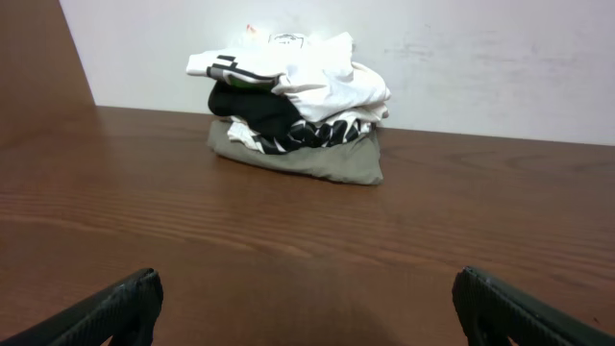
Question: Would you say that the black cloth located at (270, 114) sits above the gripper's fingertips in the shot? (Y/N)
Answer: Y

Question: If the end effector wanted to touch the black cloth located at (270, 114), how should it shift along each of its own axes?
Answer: left 53 millimeters, down 43 millimeters, forward 344 millimeters

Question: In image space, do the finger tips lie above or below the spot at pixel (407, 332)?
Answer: above

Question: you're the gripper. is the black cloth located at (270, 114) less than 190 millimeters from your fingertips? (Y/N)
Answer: N

